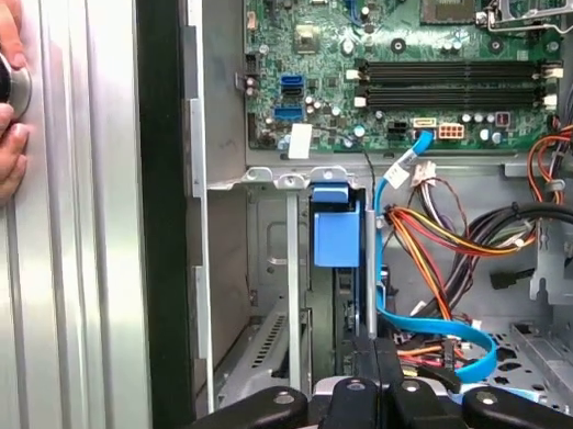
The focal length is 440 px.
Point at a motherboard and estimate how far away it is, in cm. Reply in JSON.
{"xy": [371, 48], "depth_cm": 33.7}
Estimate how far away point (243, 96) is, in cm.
34.3
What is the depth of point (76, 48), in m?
0.364
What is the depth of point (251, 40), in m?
0.339
